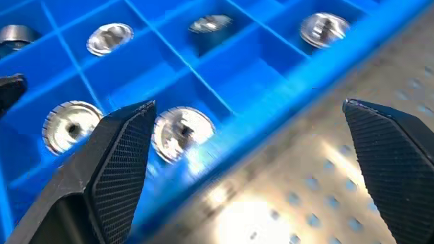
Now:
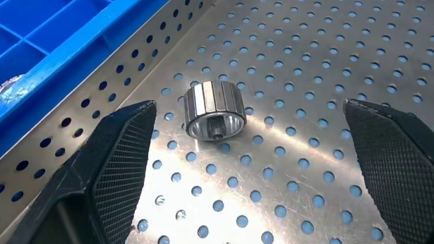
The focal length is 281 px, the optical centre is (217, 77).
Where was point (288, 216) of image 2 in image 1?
out of view
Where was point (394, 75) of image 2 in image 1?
out of view
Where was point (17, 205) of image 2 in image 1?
out of view
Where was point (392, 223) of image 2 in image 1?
on the gripper
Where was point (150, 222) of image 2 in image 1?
out of view
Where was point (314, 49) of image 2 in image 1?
out of view
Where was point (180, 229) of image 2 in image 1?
out of view
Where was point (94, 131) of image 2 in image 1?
on the gripper
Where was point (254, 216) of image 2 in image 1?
out of view
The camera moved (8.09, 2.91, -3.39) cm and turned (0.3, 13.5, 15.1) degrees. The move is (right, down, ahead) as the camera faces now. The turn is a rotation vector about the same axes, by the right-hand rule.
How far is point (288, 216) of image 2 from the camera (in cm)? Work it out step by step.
In image 1: out of view, so can't triangulate
Depth ~ 16.8 cm
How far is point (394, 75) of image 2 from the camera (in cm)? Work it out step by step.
In image 1: out of view, so can't triangulate
Depth ~ 22.0 cm
